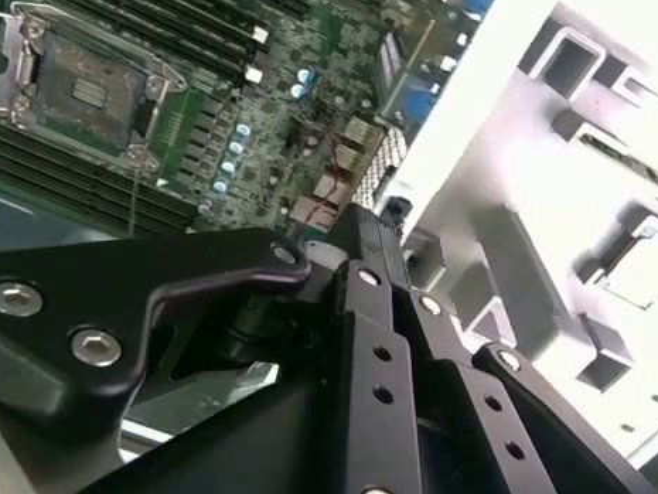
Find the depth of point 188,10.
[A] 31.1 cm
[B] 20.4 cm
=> [A]
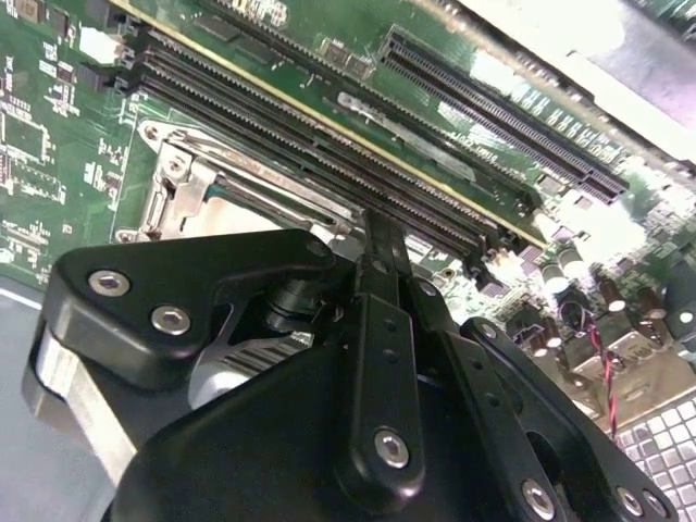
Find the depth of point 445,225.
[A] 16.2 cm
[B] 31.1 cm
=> [A]
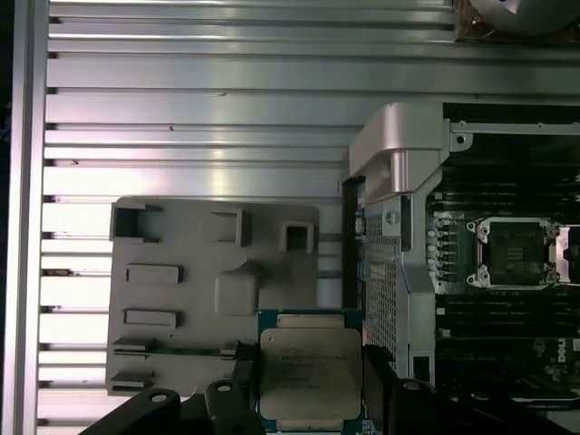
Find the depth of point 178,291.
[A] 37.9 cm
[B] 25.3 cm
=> [A]
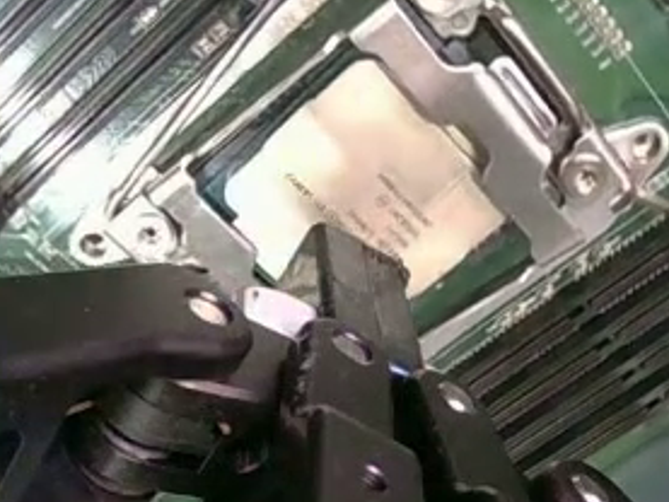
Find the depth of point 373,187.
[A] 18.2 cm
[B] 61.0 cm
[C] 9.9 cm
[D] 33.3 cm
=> [A]
